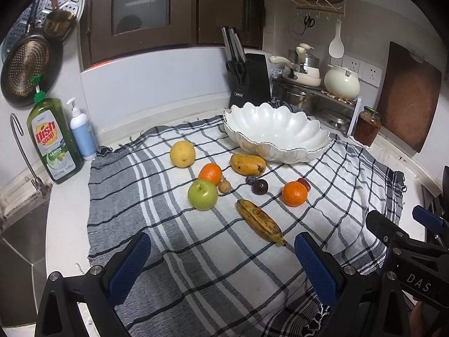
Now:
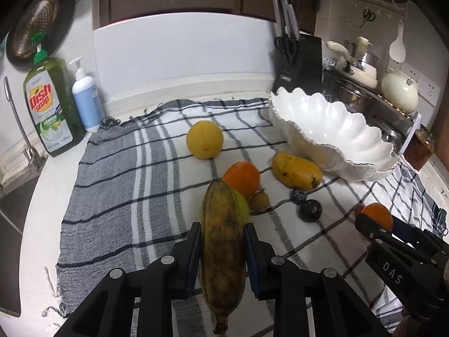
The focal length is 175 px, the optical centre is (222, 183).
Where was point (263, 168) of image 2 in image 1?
[225, 167]
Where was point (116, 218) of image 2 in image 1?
[131, 214]
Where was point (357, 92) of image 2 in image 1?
[302, 93]
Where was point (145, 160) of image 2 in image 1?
[142, 175]
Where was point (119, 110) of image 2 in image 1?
[109, 140]
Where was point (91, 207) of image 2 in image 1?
[109, 211]
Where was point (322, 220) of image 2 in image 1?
[271, 192]
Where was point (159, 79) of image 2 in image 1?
[138, 110]
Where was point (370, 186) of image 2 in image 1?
[313, 165]
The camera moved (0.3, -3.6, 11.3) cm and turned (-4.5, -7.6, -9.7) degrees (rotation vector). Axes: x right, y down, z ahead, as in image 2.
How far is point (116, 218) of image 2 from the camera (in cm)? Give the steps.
Match in image 1: (131, 214)
Lens distortion: too large to triangulate
Depth by eye ≈ 18.3 cm
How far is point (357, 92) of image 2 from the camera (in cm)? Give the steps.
Match in image 1: (302, 93)
Lens distortion: too large to triangulate
Depth by eye ≈ 39.9 cm
